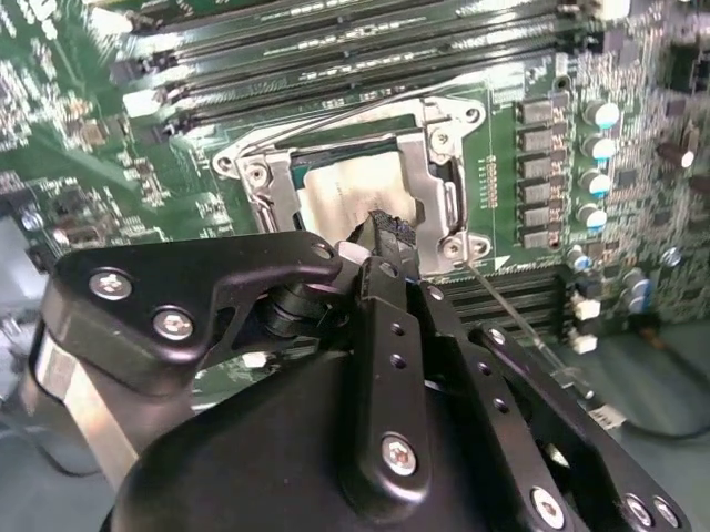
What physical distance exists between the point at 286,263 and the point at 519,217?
117 millimetres

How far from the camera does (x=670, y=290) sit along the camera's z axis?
20.1 cm

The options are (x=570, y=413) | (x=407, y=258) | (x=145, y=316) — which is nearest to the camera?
(x=145, y=316)

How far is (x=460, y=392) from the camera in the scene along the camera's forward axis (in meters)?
0.09

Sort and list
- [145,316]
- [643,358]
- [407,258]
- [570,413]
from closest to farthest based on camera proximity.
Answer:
[145,316], [570,413], [407,258], [643,358]

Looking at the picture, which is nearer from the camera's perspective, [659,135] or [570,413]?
[570,413]

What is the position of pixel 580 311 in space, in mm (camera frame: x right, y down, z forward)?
(96, 20, 185)

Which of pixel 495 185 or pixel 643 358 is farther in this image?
pixel 643 358

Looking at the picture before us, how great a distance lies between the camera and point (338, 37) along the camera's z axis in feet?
0.47

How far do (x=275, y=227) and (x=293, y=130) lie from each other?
1.55 inches

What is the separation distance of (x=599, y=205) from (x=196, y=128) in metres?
0.16

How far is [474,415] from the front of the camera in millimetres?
81

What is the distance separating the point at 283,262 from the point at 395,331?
0.097ft

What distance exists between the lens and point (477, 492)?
7.1 cm

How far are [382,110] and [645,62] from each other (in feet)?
0.30

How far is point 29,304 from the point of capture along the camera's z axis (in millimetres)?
224

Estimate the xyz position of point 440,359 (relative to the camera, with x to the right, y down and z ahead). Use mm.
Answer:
(20, 22, 101)

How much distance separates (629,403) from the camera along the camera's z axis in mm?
184

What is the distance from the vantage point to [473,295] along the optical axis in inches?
7.87

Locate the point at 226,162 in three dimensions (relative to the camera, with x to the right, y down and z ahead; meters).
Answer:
(-0.049, -0.039, 0.170)

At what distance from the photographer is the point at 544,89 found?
0.508ft

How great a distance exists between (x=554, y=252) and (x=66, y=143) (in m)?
0.20

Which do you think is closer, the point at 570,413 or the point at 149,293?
the point at 149,293
